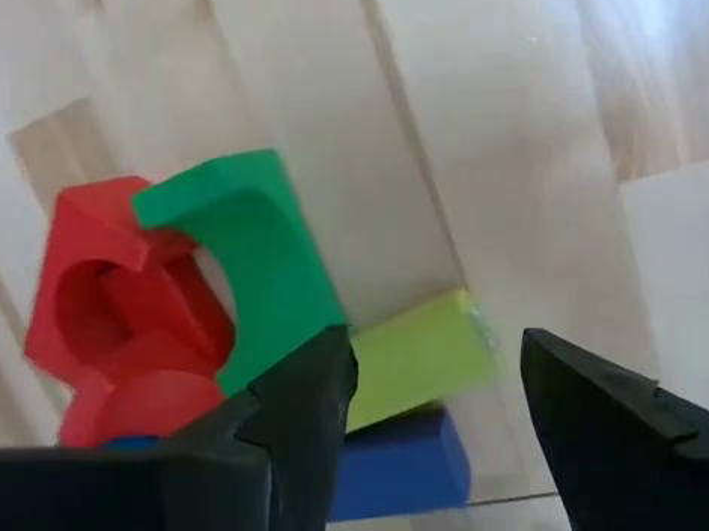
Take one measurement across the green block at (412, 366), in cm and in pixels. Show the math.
Physical size ≈ 2.5 cm
Opposite edges: (394, 318), (425, 402)
Apparent size = √((425 − 394)² + (402 − 318)²) = 90 px
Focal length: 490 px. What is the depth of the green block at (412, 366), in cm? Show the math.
Distance = focal length × physical size / apparent size = 490 × 2.5 / 90 = 13.6 cm
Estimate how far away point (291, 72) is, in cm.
13.1
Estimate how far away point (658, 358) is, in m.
0.129
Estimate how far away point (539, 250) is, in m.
0.129
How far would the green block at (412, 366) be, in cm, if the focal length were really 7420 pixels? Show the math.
Distance = focal length × physical size / apparent size = 7420 × 2.5 / 90 = 206.1 cm
